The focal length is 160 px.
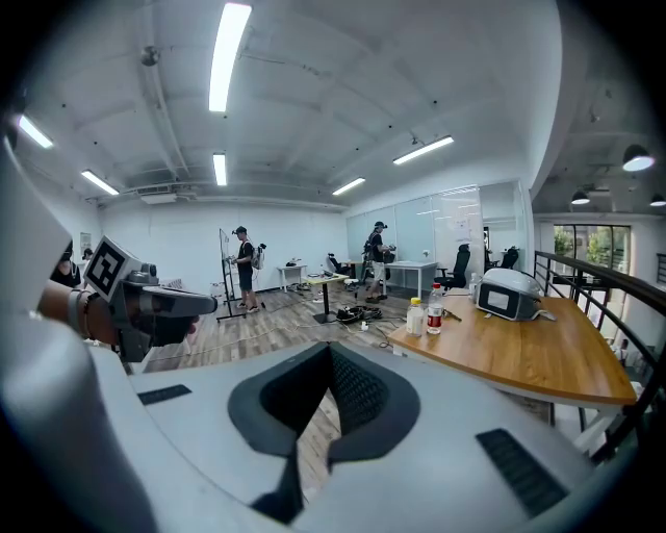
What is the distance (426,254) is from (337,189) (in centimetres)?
300.7

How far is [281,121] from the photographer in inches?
94.21

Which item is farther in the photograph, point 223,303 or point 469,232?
point 223,303

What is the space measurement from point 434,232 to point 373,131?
2811mm

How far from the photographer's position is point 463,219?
2.835 meters

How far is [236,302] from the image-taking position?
375.9 centimetres

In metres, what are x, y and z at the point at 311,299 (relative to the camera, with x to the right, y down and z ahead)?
(-0.534, 0.869, 3.845)

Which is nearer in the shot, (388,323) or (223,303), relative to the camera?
(388,323)

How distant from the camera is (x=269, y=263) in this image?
15.627 feet

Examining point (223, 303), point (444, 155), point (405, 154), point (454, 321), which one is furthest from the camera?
point (223, 303)

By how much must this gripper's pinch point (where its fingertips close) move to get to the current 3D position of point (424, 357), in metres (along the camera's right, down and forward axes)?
(0.370, 0.319, 0.417)

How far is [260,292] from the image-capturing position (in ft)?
15.234

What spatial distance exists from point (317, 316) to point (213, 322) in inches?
81.31

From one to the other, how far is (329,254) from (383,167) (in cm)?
345.8

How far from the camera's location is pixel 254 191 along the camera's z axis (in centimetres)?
413.9

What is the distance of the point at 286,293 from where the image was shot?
4553 mm

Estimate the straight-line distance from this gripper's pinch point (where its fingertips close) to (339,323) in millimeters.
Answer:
2514

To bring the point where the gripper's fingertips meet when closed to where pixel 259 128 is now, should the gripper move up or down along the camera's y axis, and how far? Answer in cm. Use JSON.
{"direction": "up", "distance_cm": 283.3}

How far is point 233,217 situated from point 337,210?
3.784 meters

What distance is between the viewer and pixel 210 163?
3012 millimetres

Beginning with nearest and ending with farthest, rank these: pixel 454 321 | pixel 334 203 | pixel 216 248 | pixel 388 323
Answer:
1. pixel 454 321
2. pixel 388 323
3. pixel 216 248
4. pixel 334 203

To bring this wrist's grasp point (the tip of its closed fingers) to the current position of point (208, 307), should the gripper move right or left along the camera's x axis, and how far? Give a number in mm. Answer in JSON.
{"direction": "left", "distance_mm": 166}

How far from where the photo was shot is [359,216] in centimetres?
553.8

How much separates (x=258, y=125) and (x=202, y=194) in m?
2.442

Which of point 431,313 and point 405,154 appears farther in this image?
point 405,154

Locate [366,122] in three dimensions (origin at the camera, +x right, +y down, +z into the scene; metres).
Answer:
(0.717, -3.027, 2.634)

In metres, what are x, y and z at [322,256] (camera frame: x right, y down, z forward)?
(-0.403, -0.288, 5.712)
